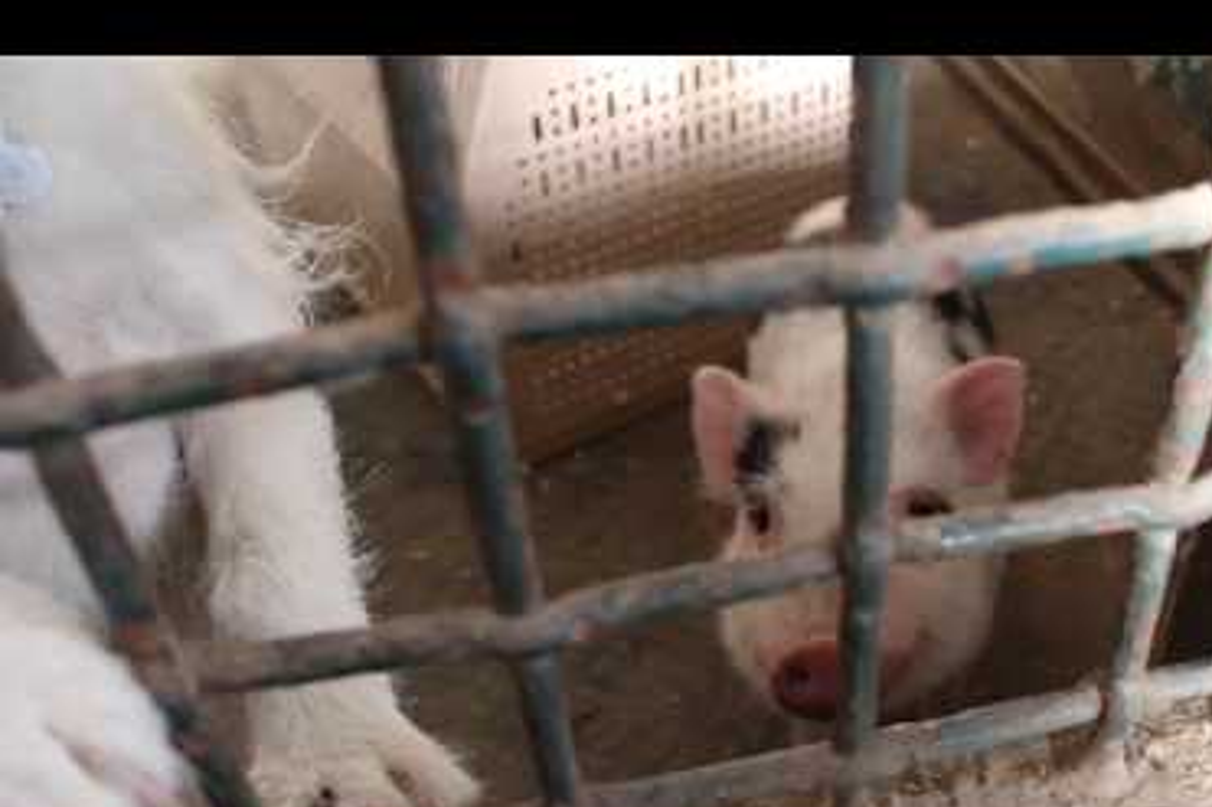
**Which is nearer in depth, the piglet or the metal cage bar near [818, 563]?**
the metal cage bar

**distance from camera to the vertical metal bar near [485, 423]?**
64.0 cm

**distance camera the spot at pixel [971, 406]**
100.3 cm

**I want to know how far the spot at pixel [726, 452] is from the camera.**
103.1 cm

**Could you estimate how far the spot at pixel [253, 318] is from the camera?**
84.4 cm

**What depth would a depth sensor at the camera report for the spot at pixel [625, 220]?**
114.9 cm

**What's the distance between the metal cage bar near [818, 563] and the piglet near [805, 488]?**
30.6 cm

